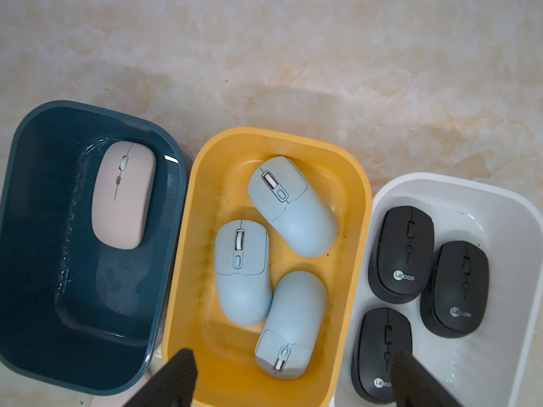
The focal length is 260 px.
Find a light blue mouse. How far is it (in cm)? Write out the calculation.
Pixel: (241, 242)
Opposite edges: (215, 274), (268, 271)
Span in pixels = sqrt((268 - 215)^2 + (274 - 271)^2) = 53 px
True span ≈ 5.4 cm
Distance = focal length * true span / span in pixels = 260 * 5.4 / 53 = 26.5 cm
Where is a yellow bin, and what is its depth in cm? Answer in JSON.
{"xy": [236, 391], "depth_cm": 25.9}
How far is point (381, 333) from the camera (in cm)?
27.1
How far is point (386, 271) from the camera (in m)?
0.26
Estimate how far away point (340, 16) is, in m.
0.28
